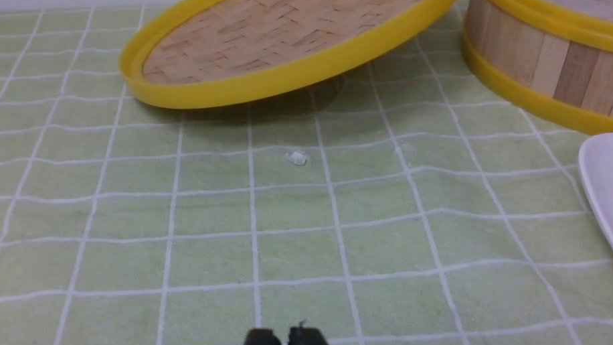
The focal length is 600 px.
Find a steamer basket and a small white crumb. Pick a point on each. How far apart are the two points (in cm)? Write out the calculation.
Steamer basket: at (599, 73), depth ≈ 37.8 cm
Small white crumb: at (296, 157), depth ≈ 39.6 cm
Gap across the image ≈ 19.4 cm
Depth gap = 39.6 - 37.8 = 1.8 cm
Total distance = √(gap across the image² + depth gap²) = √(19.4² + 1.8²) = 19.5 cm
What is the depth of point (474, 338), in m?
0.284
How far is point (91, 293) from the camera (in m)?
0.314
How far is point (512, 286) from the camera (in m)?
0.305
